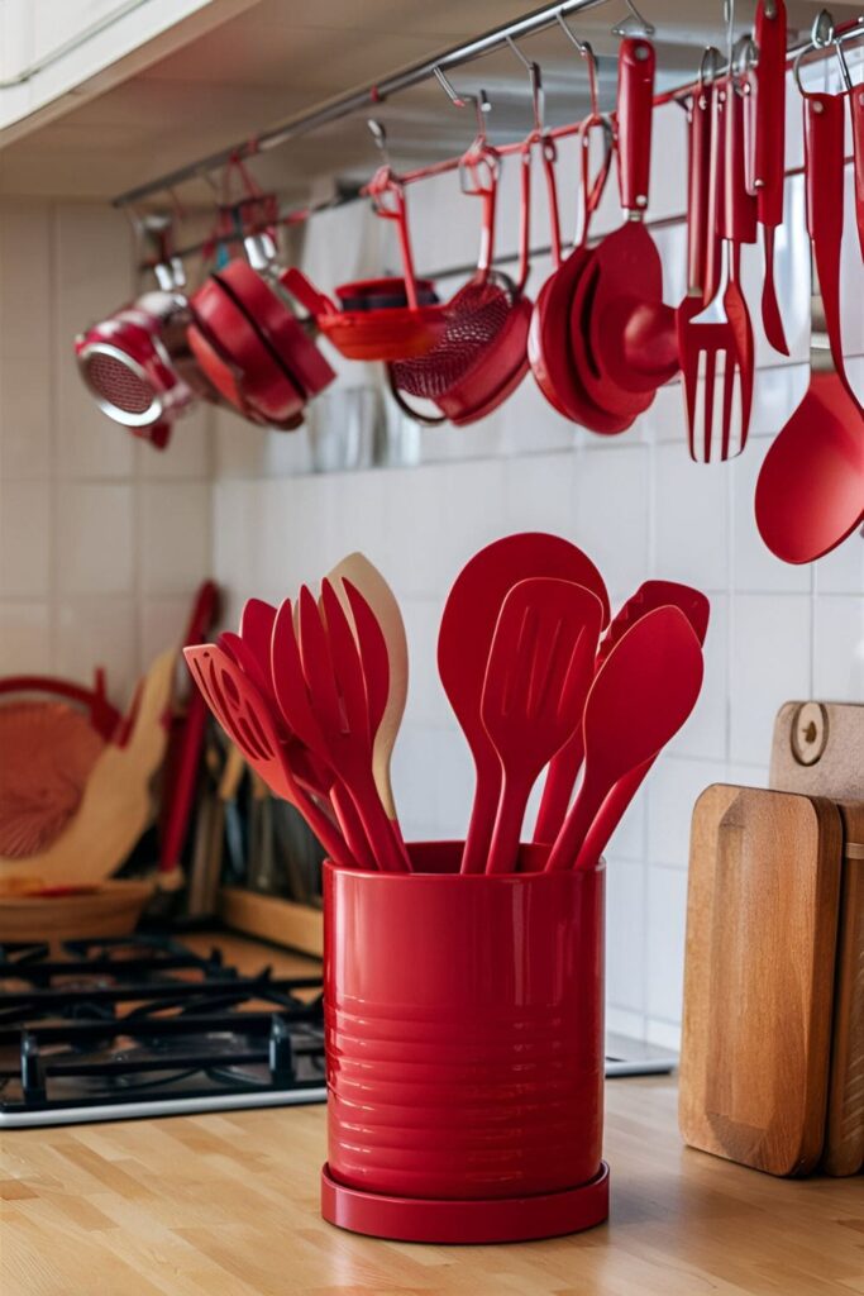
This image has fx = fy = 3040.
**Question:** Is it pixel (562, 996) or pixel (493, 384) that's farther from the camera?
**Answer:** pixel (493, 384)

**Question:** So how far away from us is the red silicone spatula at pixel (477, 643) in this picture? In meters, please. No need to be exact. Leave out the unit.
**Answer:** 1.4

**Question:** Guess how far pixel (701, 768) is from the lens. In meters, please. No need to be exact. Leave out the unit.
**Answer:** 1.7

